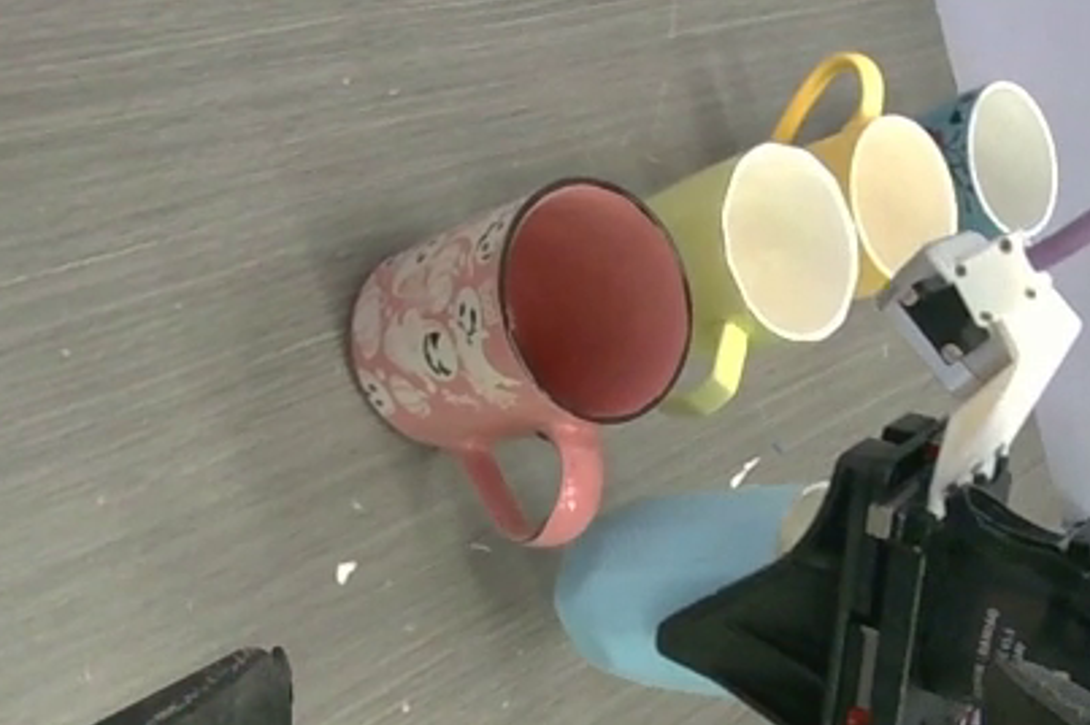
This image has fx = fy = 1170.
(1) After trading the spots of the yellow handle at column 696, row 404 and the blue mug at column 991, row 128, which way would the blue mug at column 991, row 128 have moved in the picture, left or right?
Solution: left
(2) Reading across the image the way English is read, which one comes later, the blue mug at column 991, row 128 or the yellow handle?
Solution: the blue mug
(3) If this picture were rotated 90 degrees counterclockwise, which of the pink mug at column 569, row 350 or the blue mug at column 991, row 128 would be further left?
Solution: the blue mug
